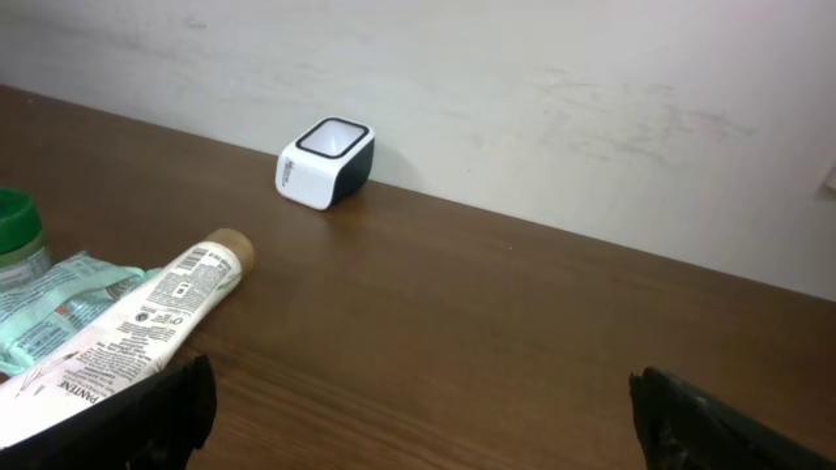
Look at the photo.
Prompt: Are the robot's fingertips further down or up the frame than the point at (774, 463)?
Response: Up

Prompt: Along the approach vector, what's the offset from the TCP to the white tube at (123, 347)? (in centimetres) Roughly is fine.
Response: 14 cm

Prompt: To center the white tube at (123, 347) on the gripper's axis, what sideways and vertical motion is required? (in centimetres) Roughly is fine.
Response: Left: 19 cm and down: 11 cm

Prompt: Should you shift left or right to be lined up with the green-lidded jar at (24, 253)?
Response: Left

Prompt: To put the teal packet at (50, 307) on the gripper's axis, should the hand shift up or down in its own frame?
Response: Down

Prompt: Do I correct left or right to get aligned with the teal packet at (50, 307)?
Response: Left

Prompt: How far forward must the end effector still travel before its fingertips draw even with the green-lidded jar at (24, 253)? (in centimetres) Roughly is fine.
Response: 17 cm

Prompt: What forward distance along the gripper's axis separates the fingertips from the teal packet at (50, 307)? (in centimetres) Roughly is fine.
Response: 15 cm

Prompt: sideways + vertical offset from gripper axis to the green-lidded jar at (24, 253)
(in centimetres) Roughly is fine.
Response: Left: 26 cm and down: 6 cm

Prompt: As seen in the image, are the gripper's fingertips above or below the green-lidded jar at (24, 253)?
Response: Below

